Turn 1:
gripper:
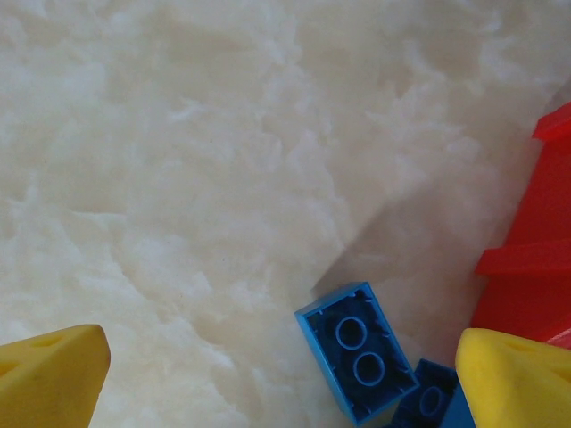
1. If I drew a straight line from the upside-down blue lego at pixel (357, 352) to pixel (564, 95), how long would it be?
0.207 meters
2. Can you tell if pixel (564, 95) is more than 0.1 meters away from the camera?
Yes
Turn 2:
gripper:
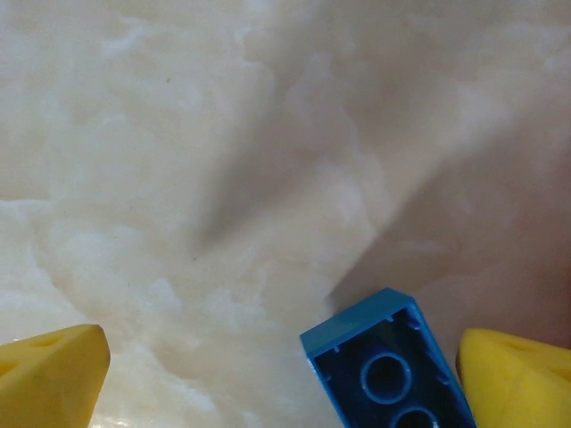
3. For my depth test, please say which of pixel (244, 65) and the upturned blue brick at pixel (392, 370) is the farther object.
Pixel (244, 65)
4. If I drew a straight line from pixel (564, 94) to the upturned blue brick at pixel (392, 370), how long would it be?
0.111 meters
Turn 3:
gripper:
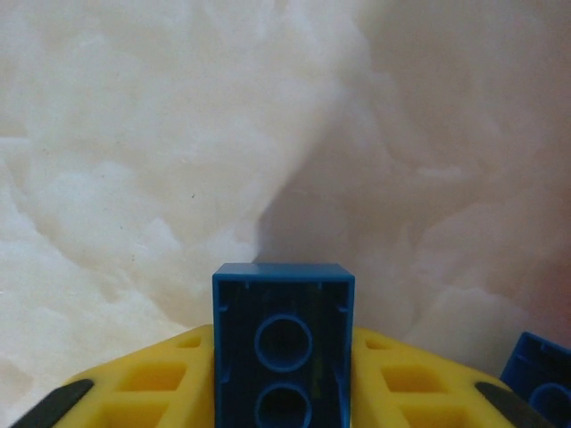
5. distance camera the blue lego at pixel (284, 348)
0.084 meters
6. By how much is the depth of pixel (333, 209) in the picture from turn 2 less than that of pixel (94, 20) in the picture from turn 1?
0.062 meters
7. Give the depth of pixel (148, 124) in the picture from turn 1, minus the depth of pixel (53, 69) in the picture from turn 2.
0.058 meters
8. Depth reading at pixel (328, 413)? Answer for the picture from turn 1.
0.158 meters
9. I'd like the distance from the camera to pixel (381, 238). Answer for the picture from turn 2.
0.115 meters
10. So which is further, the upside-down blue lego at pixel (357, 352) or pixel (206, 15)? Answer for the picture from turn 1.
Pixel (206, 15)
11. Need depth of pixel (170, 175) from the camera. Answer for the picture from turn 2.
0.113 meters
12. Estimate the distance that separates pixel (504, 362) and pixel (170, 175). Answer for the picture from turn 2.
0.102 meters
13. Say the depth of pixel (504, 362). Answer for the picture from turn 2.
0.076 meters
